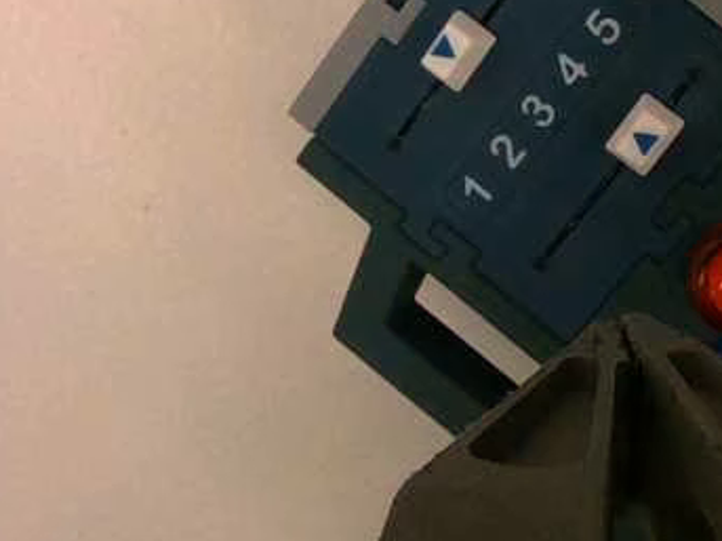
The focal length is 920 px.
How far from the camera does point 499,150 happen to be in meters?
0.262

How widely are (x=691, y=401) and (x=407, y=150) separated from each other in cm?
18.4

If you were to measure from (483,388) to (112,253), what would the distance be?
0.553 ft

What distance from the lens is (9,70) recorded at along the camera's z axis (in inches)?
14.82

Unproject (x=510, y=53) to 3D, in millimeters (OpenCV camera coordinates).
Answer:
(42, -62, 254)

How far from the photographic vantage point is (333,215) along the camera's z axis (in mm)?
352

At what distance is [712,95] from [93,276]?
259 mm

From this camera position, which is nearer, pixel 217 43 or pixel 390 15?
pixel 390 15

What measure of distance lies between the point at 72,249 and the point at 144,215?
1.43 inches

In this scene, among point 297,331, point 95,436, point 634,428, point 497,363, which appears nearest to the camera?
point 634,428

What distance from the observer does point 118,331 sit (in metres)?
0.400

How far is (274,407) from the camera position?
387mm

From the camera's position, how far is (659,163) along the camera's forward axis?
24.6 centimetres

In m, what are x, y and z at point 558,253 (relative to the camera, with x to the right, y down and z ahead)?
(0.058, -0.005, 0.264)

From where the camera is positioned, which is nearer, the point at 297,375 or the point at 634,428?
the point at 634,428

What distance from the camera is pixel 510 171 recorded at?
0.863ft

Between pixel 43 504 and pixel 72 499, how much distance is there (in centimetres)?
1.5

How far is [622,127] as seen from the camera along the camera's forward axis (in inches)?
9.62

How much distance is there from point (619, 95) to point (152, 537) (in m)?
0.291

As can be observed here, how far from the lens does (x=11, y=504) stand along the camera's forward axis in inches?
17.66

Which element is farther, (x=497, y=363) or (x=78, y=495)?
(x=78, y=495)

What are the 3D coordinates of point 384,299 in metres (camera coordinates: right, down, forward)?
(0.008, 0.009, 0.293)

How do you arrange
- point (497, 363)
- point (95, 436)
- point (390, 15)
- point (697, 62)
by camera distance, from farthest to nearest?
1. point (95, 436)
2. point (497, 363)
3. point (390, 15)
4. point (697, 62)
